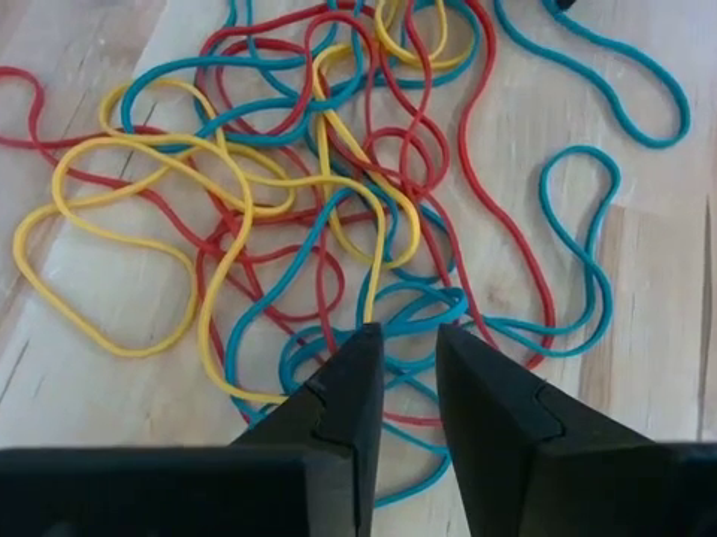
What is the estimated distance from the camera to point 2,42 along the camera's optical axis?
0.564ft

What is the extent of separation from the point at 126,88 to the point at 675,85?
21.3 cm

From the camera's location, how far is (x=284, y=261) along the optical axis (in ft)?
0.525

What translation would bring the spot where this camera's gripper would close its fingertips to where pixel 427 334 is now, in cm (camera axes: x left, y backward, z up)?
(-0.9, -5.0, -0.4)

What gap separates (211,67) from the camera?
0.176 meters

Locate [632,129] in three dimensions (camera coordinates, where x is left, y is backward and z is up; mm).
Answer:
(-107, -186, 55)

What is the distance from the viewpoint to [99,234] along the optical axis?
0.513 feet

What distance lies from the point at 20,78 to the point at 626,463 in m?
0.206

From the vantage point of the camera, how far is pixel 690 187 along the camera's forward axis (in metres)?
0.184

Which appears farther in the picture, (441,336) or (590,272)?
(590,272)

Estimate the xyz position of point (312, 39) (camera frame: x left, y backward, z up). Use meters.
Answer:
(0.017, -0.183, 0.086)

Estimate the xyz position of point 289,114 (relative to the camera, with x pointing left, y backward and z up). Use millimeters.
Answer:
(24, -173, 55)

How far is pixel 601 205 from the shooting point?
17.7 centimetres

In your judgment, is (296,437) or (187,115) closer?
(296,437)

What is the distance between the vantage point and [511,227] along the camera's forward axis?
0.170 metres

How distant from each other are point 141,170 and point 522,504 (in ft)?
0.496

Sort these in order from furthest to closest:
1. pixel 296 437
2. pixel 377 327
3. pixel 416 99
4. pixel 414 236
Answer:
pixel 416 99, pixel 414 236, pixel 377 327, pixel 296 437

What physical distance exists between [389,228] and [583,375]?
0.267 feet

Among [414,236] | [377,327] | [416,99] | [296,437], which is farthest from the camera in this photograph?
[416,99]

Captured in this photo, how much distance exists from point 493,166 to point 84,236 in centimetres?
14.1

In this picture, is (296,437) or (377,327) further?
(377,327)

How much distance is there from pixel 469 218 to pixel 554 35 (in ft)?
0.304

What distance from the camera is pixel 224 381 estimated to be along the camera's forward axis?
0.146 meters

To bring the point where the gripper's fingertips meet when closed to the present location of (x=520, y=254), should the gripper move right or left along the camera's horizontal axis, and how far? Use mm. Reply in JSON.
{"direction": "right", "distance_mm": 43}

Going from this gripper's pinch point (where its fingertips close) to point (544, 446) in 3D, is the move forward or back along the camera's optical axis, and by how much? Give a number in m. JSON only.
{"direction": "back", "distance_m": 0.050}

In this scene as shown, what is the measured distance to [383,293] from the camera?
15.8cm

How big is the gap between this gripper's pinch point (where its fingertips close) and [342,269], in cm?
5.8
